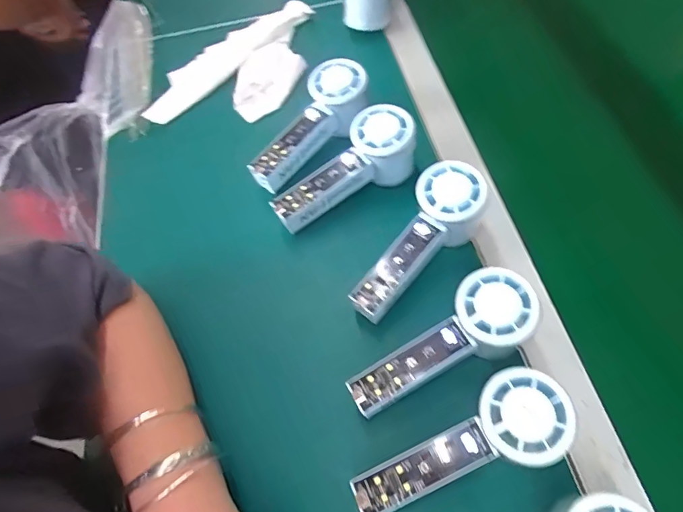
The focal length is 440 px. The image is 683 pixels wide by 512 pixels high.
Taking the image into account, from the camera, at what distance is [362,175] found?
0.421m

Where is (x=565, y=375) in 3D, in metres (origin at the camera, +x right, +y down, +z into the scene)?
(0.180, 0.096, 0.345)

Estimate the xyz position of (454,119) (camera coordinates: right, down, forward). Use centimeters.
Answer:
(13.1, -15.8, 50.4)

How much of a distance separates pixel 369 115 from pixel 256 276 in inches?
8.53

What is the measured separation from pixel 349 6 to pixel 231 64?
16.1 centimetres

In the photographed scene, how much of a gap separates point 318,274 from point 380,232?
0.085 meters

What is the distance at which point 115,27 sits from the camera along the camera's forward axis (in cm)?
62.3

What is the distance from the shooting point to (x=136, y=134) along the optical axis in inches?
20.25

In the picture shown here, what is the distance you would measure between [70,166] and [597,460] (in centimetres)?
84.2

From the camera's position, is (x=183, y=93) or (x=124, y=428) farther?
(x=183, y=93)

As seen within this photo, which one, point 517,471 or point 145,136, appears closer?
point 517,471

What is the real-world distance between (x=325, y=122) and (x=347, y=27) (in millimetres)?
195

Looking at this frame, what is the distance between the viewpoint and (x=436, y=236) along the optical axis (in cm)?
36.8

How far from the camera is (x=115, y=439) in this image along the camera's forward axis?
28.4cm

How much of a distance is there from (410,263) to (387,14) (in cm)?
37.2

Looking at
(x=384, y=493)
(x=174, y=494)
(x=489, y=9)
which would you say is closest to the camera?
(x=174, y=494)

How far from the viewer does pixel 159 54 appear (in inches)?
23.01

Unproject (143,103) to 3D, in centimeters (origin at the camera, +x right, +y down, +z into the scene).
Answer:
(-23.6, -18.3, 54.8)

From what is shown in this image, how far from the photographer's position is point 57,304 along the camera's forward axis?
266 millimetres

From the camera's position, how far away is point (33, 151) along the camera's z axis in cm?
73.8

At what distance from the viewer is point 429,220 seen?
36.5cm

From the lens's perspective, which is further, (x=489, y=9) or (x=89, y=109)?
(x=489, y=9)

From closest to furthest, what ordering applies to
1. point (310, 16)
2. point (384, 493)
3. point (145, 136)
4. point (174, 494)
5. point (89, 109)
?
point (174, 494) < point (384, 493) < point (145, 136) < point (310, 16) < point (89, 109)
